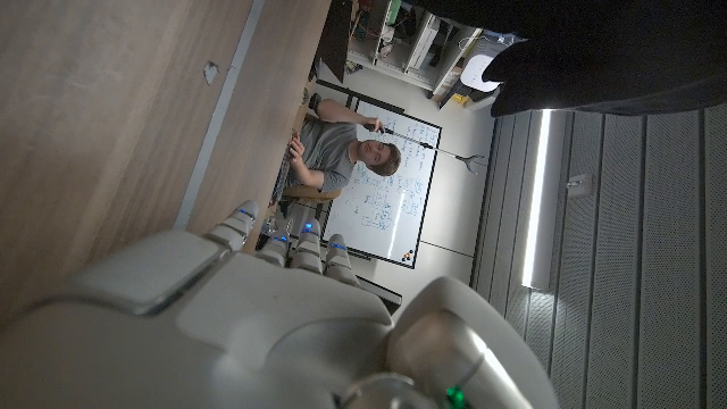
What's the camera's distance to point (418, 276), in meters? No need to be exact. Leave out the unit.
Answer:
2.14
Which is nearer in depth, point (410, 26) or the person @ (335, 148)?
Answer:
person @ (335, 148)
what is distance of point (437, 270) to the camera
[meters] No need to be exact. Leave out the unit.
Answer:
2.18
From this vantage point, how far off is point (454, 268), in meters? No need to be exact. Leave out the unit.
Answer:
2.21
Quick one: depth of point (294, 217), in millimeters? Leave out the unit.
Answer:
1847
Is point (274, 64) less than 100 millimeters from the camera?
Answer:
Nope
